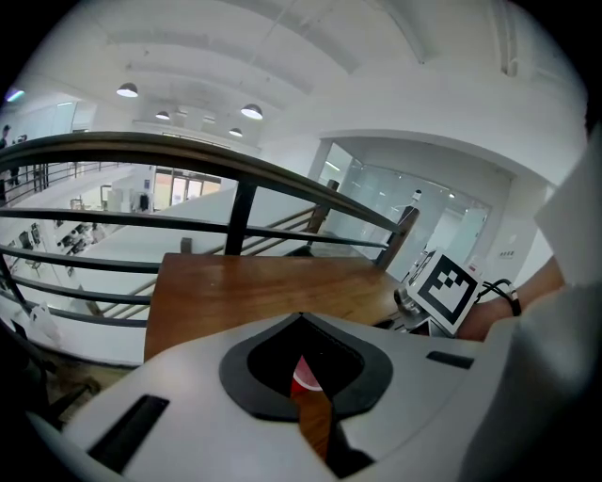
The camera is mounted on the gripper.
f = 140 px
### At what distance from the camera does pixel (316,189) appear (m)? Leave out the unit.
0.55

### I'd like to know how much farther pixel (289,272) is than the dark metal railing at pixel (235,169) from where the camera is. [m] Leave out the unit.
0.10

### how about pixel (393,152), is it farther than 2 m from the camera
Answer yes or no.
Yes

### Is pixel (281,142) less than 9 m from the camera? Answer yes or no.
Yes

### Does pixel (372,135) appear closer to the camera than pixel (374,156) in this picture? Answer yes or no.
Yes

